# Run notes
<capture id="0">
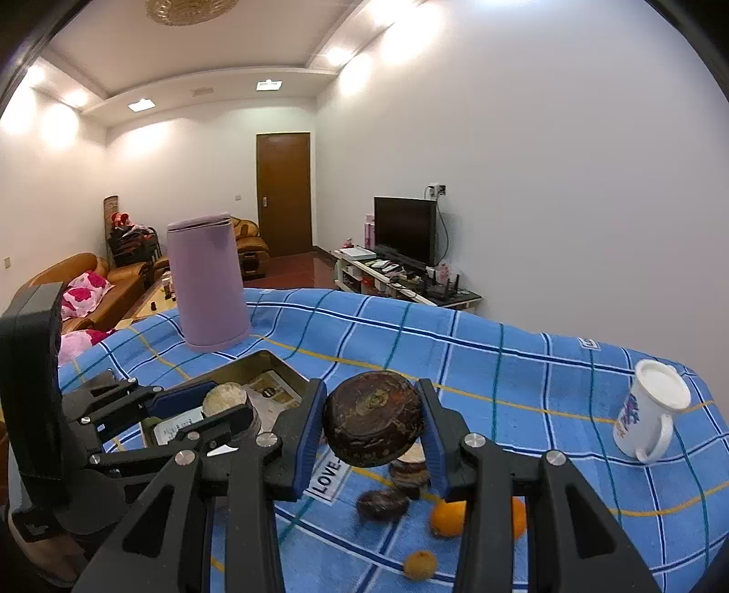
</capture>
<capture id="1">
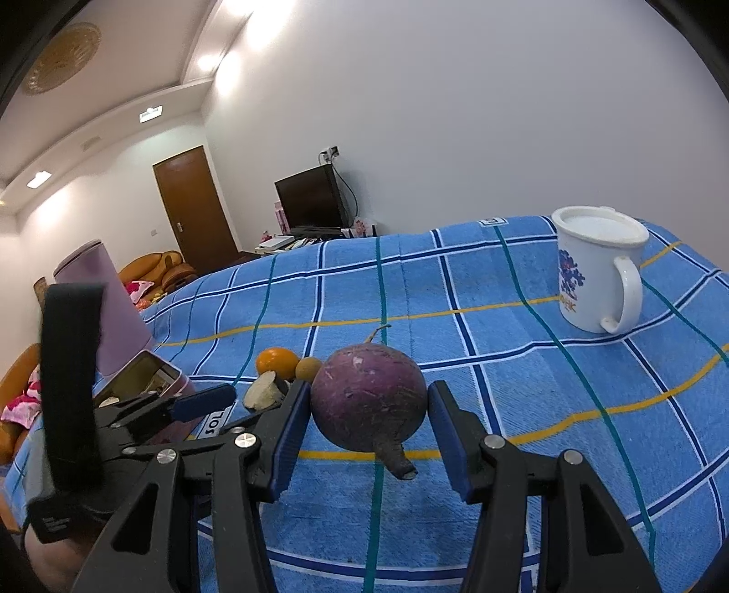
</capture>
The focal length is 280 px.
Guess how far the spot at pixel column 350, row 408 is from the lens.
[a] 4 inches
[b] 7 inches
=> [a] 4 inches
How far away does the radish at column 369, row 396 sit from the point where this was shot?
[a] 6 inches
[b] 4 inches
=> [b] 4 inches
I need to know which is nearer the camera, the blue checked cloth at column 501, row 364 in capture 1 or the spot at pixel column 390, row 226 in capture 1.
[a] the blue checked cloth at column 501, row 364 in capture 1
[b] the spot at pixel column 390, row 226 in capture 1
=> [a] the blue checked cloth at column 501, row 364 in capture 1
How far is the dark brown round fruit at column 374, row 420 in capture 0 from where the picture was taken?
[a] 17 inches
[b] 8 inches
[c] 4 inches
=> [c] 4 inches
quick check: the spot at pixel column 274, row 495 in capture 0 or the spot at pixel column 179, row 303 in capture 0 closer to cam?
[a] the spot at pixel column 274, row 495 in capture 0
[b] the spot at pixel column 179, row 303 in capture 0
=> [a] the spot at pixel column 274, row 495 in capture 0
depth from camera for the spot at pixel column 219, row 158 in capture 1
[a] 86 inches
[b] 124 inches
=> [b] 124 inches
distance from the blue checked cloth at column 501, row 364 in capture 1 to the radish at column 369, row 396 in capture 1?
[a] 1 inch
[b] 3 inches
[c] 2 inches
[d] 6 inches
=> [d] 6 inches
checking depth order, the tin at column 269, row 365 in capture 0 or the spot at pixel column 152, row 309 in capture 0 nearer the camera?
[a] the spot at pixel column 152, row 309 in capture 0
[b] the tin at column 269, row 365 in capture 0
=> [b] the tin at column 269, row 365 in capture 0
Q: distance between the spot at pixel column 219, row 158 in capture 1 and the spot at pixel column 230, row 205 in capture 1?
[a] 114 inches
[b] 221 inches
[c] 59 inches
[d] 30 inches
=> [d] 30 inches
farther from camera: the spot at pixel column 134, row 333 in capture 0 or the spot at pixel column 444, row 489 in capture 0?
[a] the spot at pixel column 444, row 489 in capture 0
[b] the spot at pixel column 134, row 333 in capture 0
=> [b] the spot at pixel column 134, row 333 in capture 0
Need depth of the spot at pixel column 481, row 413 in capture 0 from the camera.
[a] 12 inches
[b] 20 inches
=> [a] 12 inches
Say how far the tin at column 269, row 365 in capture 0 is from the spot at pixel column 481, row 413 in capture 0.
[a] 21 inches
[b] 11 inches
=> [b] 11 inches
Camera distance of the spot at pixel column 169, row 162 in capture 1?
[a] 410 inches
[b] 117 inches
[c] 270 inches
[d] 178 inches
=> [b] 117 inches
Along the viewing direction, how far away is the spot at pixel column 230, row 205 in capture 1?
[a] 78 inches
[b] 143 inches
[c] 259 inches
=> [b] 143 inches
